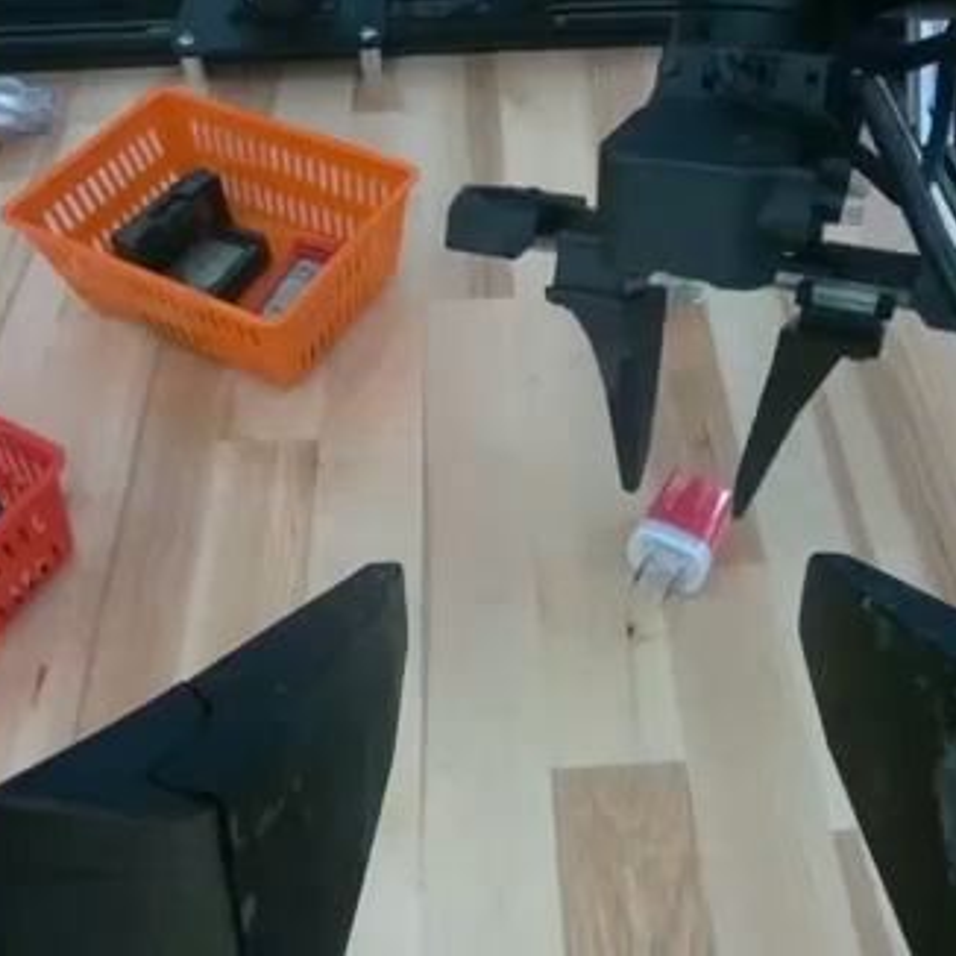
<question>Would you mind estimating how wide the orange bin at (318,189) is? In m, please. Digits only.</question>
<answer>0.156</answer>
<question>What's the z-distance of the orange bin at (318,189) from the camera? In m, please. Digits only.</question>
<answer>0.459</answer>
